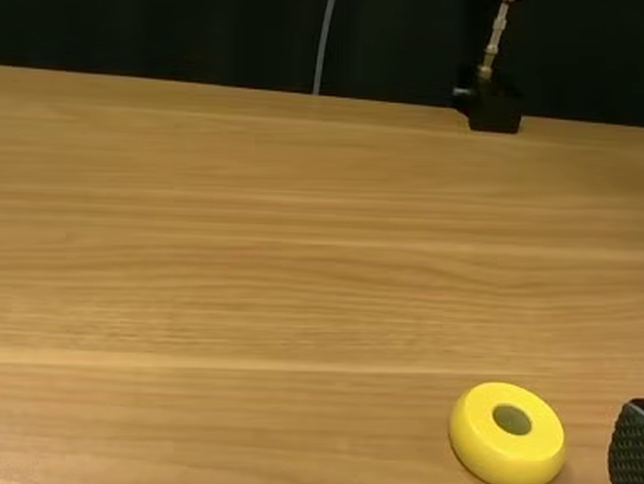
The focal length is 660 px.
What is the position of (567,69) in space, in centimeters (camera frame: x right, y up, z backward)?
(26.2, 18.5, -71.1)

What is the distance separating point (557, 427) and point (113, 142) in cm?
34.8

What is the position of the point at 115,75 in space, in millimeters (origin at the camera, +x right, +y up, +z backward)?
(-204, 165, -634)

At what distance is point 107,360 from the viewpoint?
0.990 ft

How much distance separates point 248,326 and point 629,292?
0.804 ft

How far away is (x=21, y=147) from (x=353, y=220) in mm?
236

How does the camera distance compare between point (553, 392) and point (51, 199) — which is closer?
point (553, 392)

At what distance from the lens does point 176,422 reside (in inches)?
11.02

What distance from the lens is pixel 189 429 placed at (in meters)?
0.279

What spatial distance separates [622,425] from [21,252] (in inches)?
13.34

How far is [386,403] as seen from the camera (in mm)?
310

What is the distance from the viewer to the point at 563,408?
32.8 centimetres

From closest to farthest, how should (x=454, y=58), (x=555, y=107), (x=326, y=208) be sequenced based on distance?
(x=326, y=208) → (x=454, y=58) → (x=555, y=107)

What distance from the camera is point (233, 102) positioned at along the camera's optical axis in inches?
22.43

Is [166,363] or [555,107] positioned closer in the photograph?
[166,363]

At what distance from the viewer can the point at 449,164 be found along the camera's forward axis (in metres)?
0.537

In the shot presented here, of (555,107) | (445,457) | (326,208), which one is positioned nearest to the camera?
(445,457)

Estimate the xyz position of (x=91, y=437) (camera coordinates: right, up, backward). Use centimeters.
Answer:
(-9.4, -7.9, -26.6)

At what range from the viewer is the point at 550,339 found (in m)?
0.370

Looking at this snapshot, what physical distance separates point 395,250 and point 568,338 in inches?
4.40

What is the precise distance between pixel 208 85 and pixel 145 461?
1.333 ft

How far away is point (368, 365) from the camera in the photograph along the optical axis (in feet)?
1.082

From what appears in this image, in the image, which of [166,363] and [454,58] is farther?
[454,58]
